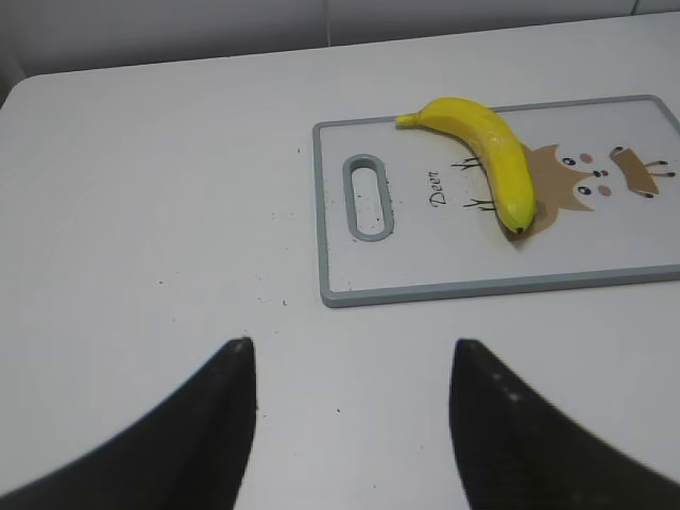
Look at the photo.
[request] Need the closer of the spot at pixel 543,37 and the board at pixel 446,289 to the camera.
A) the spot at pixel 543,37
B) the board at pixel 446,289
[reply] B
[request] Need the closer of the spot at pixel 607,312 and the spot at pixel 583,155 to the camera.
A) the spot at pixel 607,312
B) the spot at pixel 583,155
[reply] A
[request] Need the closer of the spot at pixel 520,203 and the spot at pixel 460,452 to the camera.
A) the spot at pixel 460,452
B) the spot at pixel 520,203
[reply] A
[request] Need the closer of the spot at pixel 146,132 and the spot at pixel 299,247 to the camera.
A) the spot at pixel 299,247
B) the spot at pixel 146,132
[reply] A
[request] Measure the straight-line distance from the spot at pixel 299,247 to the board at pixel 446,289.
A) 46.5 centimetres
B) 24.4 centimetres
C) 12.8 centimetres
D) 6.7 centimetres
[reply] C
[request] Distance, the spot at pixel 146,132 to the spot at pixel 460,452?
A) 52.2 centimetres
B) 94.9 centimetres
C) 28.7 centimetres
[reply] A
